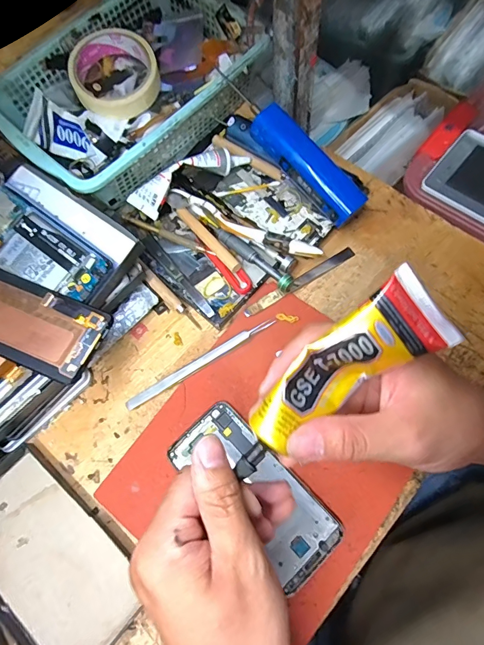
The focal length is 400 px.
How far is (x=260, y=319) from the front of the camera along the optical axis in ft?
1.268

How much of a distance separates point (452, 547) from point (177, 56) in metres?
0.550

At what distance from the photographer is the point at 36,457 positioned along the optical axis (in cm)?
35.6

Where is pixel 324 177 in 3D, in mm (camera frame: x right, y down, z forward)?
(78, -138, 382)

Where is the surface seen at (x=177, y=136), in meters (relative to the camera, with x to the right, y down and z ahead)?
(-0.068, -0.196, 0.424)

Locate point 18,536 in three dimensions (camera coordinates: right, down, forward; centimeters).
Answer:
(-19.2, 18.4, 34.8)

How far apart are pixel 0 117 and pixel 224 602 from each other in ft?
1.503

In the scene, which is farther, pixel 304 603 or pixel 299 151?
pixel 299 151

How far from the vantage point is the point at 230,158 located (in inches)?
16.76

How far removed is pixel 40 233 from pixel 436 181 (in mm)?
420

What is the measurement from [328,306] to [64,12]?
0.424 m

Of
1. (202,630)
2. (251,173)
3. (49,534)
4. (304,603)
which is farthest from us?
(251,173)

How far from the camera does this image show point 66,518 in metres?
0.352

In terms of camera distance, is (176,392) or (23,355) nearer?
(23,355)

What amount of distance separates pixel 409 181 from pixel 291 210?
0.505ft

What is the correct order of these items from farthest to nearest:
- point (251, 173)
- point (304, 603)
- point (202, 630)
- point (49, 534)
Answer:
1. point (251, 173)
2. point (49, 534)
3. point (304, 603)
4. point (202, 630)

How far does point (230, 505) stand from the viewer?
20.4cm

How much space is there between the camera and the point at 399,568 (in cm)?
37.1

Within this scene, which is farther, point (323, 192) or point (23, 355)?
point (323, 192)

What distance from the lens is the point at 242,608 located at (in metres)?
0.185

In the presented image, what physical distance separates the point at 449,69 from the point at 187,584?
27.29 inches

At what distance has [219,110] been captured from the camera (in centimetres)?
44.7

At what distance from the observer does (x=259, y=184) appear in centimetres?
44.1
